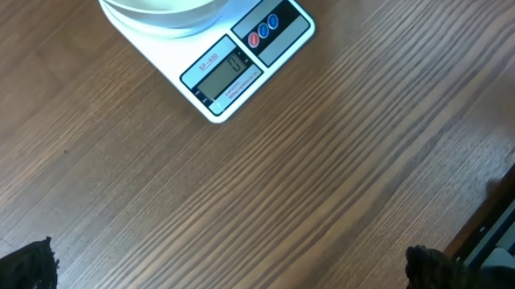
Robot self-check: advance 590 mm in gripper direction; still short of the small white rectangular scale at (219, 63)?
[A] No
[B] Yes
[A]
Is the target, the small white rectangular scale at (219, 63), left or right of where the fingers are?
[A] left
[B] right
[A]
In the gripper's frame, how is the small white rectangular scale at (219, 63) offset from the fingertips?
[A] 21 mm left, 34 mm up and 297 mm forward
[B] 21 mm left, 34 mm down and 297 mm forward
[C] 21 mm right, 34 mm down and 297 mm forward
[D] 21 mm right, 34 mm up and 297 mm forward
[B]
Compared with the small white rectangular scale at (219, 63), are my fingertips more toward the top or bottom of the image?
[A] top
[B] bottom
[B]
